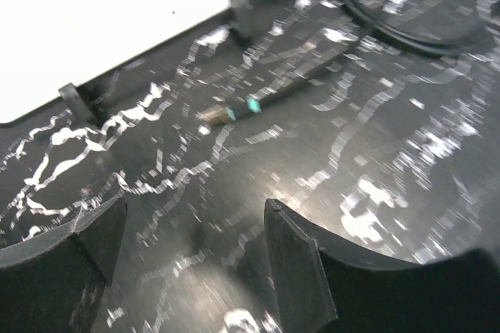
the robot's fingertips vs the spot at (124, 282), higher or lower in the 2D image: Higher
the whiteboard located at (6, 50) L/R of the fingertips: Left
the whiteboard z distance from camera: 8.6 inches
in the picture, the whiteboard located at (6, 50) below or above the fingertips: Above
